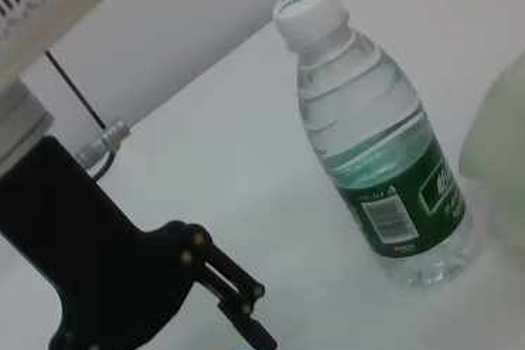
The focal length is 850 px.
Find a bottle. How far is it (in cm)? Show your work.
Location: (370, 133)
Edge pixels: (318, 157), (424, 109)
Size in pixels = √((424 − 318)² + (157 − 109)²) = 116 px
True size ≈ 5.8 cm
Distance from the camera = focal length × true size ÷ size in pixels = 850 × 5.8 ÷ 116 = 42.5 cm
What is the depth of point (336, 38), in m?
0.41
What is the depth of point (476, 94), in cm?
59.4
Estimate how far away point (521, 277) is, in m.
0.46
